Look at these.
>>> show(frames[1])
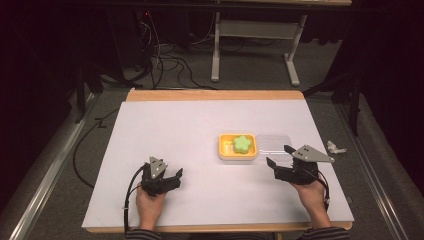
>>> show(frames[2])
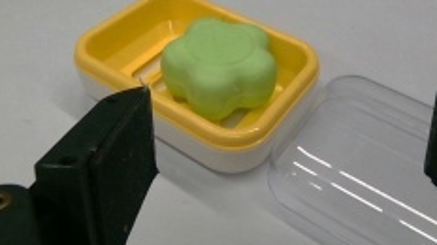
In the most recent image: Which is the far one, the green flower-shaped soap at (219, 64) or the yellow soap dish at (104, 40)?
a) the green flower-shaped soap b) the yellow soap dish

b

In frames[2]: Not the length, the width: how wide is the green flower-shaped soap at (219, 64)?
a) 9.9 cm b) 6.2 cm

b

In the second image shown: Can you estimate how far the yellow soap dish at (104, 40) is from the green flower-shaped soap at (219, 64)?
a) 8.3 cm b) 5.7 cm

a

